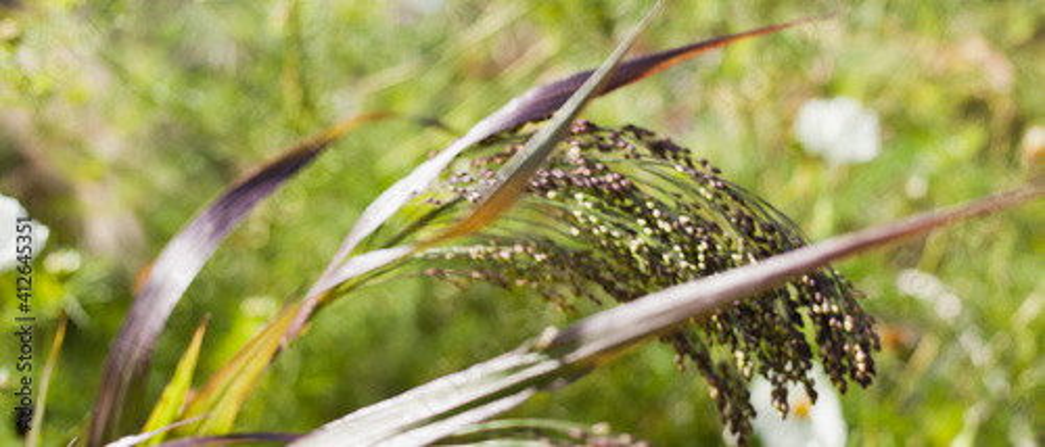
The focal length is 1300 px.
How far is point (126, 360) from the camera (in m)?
0.418
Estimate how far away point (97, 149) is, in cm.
76.6
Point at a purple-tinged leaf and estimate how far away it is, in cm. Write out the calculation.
Position in the image: (498, 124)
Edges: (289, 337), (816, 19)
Size in the image = √((816 − 289)² + (337 − 19)²) = 616 px
Physical size ≈ 18.0 cm
Depth = focal length × physical size ÷ size in the image = 1300 × 18.0 ÷ 616 = 38.0 cm
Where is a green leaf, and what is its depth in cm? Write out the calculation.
Position in the image: (235, 381)
Edges: (193, 433), (297, 306)
Size in the image = √((297 − 193)² + (433 − 306)²) = 164 px
Physical size ≈ 5.1 cm
Depth = focal length × physical size ÷ size in the image = 1300 × 5.1 ÷ 164 = 40.4 cm
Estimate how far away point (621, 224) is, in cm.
36.9
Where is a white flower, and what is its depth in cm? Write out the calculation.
Position in the image: (839, 130)
Edges: (795, 120), (880, 143)
Size in the image = √((880 − 795)² + (143 − 120)²) = 88 px
Physical size ≈ 5.2 cm
Depth = focal length × physical size ÷ size in the image = 1300 × 5.2 ÷ 88 = 76.8 cm
